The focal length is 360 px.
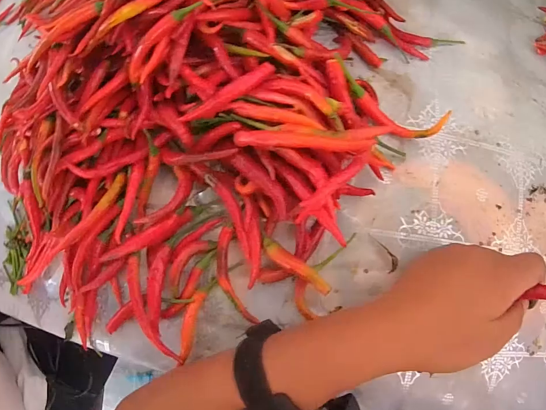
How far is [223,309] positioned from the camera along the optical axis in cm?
25.8

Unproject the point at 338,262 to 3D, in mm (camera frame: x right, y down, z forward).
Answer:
(48, 41, 252)

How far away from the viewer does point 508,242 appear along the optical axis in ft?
0.812

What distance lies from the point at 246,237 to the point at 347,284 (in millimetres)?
81

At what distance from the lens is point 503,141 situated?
0.258m

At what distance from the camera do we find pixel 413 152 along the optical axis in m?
0.261

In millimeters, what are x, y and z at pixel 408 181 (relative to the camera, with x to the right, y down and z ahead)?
(104, -21, 260)

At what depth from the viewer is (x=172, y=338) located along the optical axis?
10.18 inches

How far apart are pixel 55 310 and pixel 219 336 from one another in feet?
0.528

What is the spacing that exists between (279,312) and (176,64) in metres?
0.190

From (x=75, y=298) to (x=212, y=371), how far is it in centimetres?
14.5

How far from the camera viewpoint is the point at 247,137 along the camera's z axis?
0.716ft

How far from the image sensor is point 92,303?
0.258 metres

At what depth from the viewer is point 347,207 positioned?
25.8cm

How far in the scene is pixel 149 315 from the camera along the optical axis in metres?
0.244

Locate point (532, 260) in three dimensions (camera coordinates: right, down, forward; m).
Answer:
(0.166, 0.028, 0.180)
